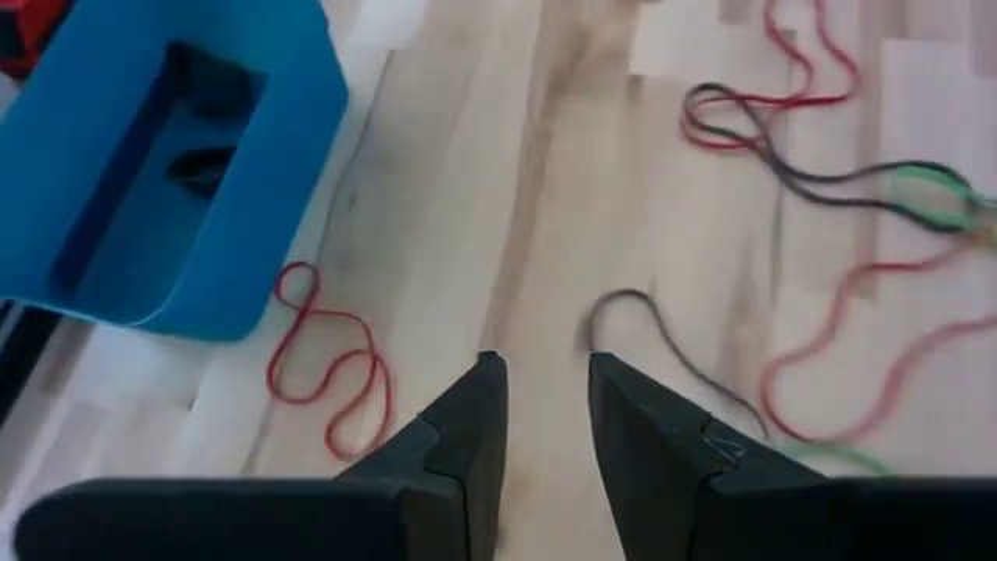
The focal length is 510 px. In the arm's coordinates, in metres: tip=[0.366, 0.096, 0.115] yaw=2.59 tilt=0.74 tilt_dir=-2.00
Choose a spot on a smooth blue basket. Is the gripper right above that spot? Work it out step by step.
Smooth blue basket: at (150, 257)
Spot straight below the gripper: (559, 433)
Error right in the image ≈ -0.219 m
Error up in the image ≈ 0.094 m
Image right, in the arm's axes = (cos(yaw), sin(yaw)) = (cos(2.59), sin(2.59)) = (-0.852, 0.524)
Image up, in the arm's axes = (-sin(yaw), cos(yaw)) = (-0.524, -0.852)
Move = error right × image right + error up × image up = -0.219 × (-0.852, 0.524) + 0.094 × (-0.524, -0.852) = (0.137, -0.195) m
New position = tip + move = (0.366, 0.096) + (0.137, -0.195) = (0.503, -0.099) m
Distance to move = √(0.137² + (-0.195)²) = 0.238 m
Lined up (within 0.02 m)? 0.238 ≥ 0.02, so no
